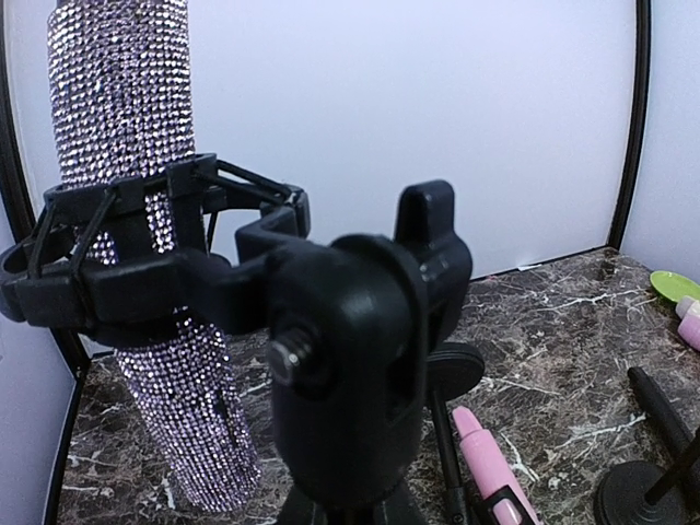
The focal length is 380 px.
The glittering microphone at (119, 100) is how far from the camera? about 7.2 cm
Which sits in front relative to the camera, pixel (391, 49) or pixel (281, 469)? pixel (281, 469)
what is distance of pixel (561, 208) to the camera about 69.3 cm
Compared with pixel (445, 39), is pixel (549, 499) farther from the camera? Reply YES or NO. NO
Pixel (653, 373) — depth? about 39.2 cm
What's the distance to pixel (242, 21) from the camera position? about 38.4 cm
